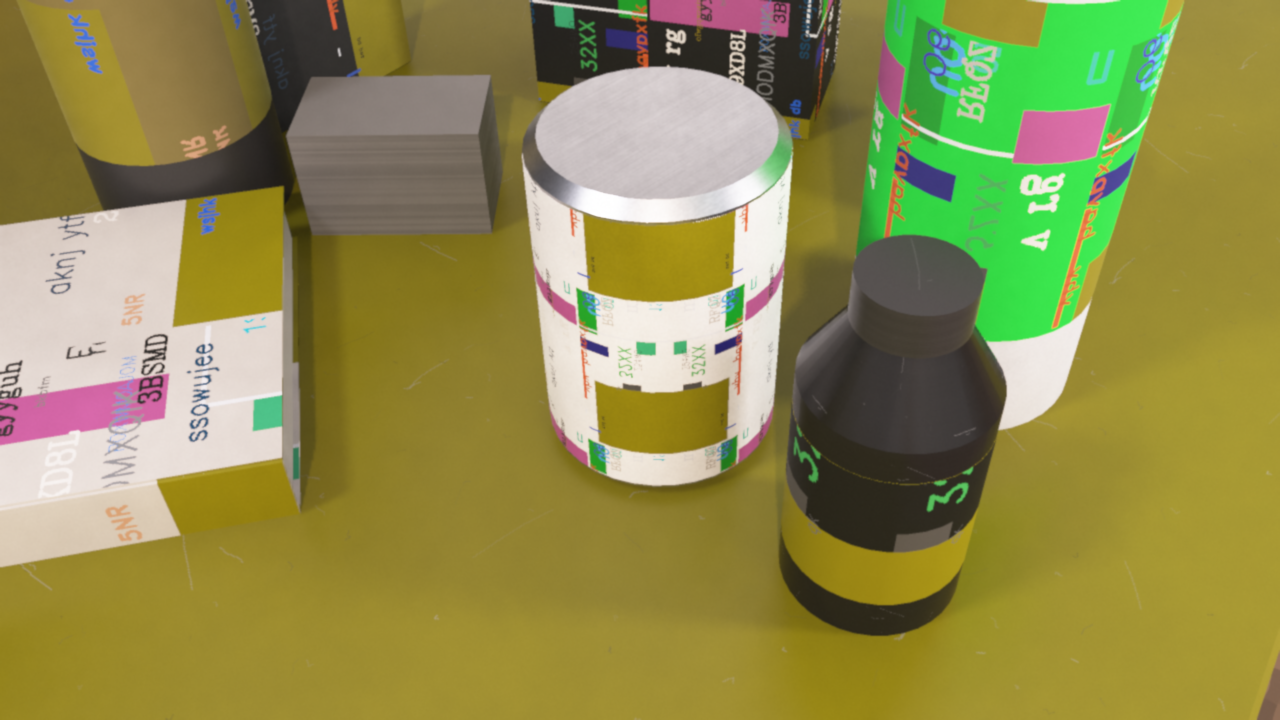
hey which is further back, the block at (398,155) or the can at (659,269)
1) the can
2) the block
Answer: 2
hey which is further back, the point at (206,382) or the bottle at (890,441)
1) the bottle at (890,441)
2) the point at (206,382)
Answer: 2
hey which is further back, the point at (558,347) or the point at (610,225)
1) the point at (610,225)
2) the point at (558,347)
Answer: 2
hey which is further back, the point at (115,666) or the point at (474,101)
1) the point at (115,666)
2) the point at (474,101)
Answer: 2
Depth estimate for the point at (155,397), please.
1) 37.3 cm
2) 125.7 cm
3) 68.5 cm
4) 230.6 cm
Answer: 1
What distance separates the point at (43,618) from the camera?
1) 65.1 cm
2) 34.4 cm
Answer: 2
